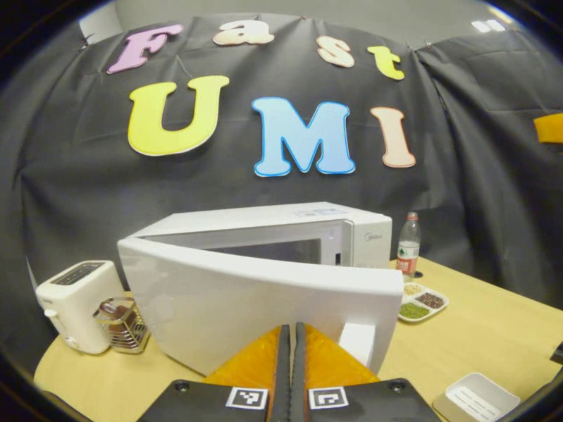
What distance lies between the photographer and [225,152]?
2.205ft

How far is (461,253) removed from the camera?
0.84 metres

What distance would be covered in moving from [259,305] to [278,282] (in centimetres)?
3.1

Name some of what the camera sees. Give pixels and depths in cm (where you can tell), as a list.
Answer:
- small white tray (475,401)
- white toaster (77,304)
- white microwave (271,221): 35.4 cm
- plastic bottle (409,244): 56.8 cm
- wooden table (489,325)
- wire holder (122,325)

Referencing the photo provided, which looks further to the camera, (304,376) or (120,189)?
(120,189)

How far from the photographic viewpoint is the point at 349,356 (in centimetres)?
8.8

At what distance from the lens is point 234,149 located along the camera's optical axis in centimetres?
68.0

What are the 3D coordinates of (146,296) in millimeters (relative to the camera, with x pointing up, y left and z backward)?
(-123, 177, -235)

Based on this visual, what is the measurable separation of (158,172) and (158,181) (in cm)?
3.0

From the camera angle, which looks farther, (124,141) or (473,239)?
(473,239)

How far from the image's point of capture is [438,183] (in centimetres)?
85.6

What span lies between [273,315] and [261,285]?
29mm

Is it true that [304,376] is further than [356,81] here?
No

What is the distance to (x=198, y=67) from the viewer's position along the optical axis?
0.64 m

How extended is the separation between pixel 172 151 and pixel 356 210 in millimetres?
567

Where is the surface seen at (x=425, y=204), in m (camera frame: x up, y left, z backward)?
(0.040, -0.621, -0.836)

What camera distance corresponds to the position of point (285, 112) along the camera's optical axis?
71.4 centimetres

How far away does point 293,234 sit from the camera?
0.34m
